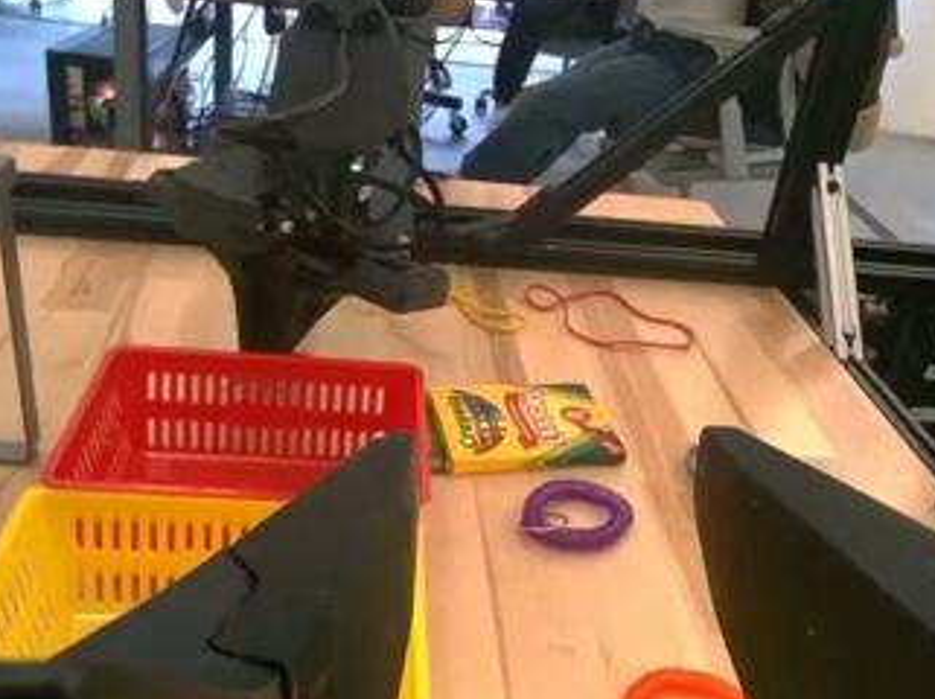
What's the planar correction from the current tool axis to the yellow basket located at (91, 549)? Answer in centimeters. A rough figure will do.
left by 17, down by 16
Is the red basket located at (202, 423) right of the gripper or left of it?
left
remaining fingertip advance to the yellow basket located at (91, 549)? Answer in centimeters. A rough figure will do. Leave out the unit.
22
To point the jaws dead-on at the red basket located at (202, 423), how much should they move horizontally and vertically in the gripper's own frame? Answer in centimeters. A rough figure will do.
left by 15, down by 16
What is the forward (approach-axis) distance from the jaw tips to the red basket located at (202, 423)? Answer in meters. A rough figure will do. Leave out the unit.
0.33
